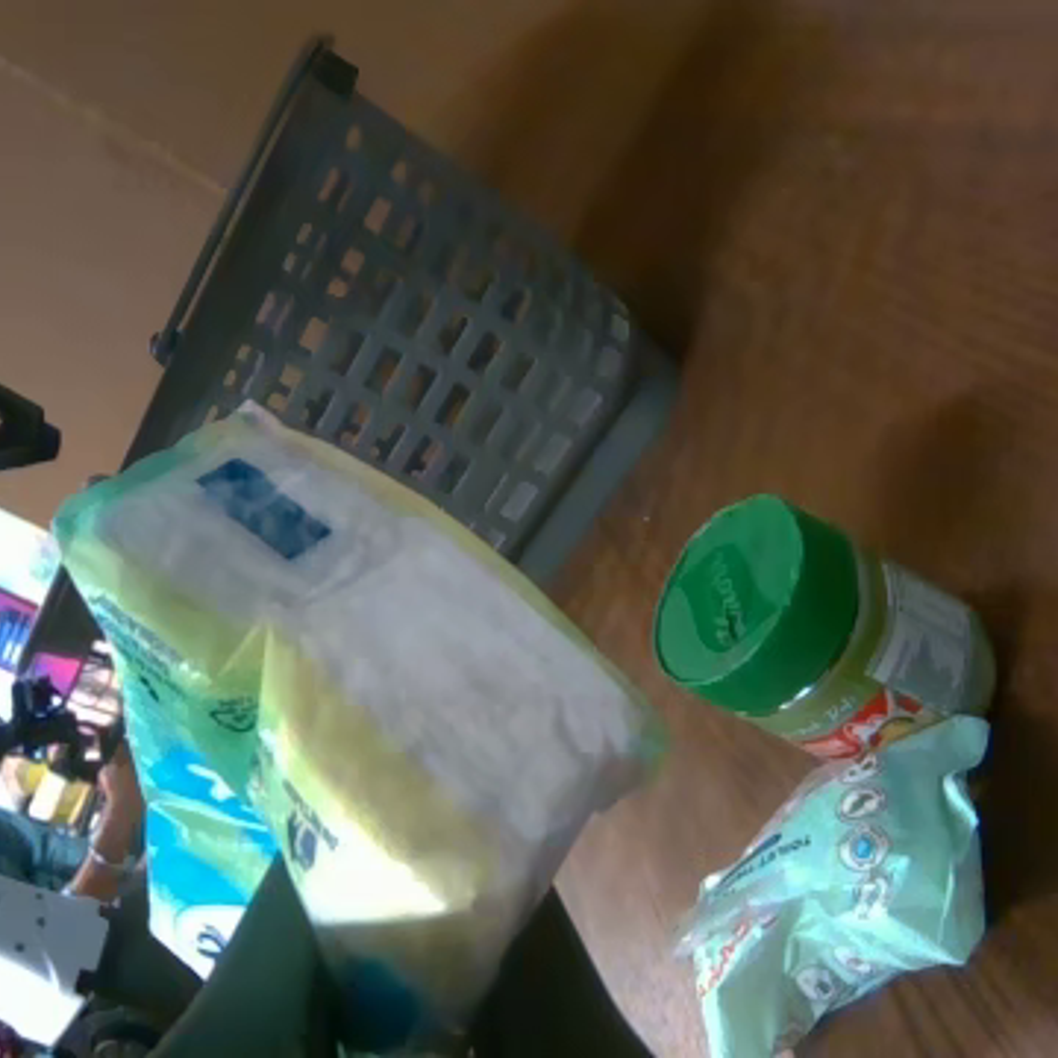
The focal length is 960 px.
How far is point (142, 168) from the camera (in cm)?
90.8
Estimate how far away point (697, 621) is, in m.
0.307
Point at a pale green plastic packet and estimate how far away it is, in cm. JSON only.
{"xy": [839, 909], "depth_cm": 26.1}
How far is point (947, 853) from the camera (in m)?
0.248
